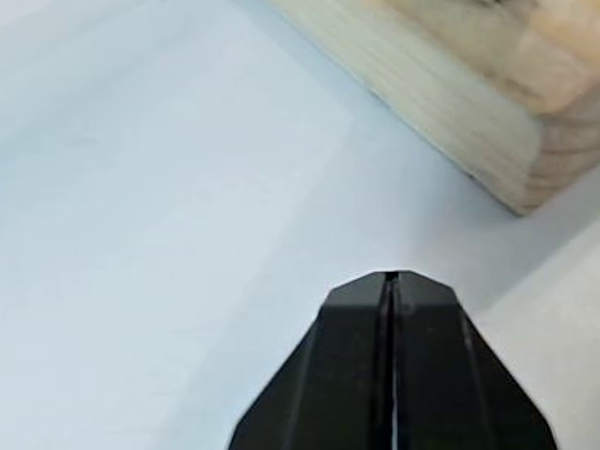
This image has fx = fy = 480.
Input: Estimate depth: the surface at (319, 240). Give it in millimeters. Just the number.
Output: 126
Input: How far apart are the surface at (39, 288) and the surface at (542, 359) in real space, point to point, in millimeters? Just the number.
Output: 132
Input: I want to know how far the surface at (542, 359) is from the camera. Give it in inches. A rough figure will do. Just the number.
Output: 4
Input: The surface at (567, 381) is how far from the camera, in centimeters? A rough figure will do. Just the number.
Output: 9
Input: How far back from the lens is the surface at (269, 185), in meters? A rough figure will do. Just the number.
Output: 0.14
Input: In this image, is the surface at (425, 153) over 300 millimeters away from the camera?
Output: No
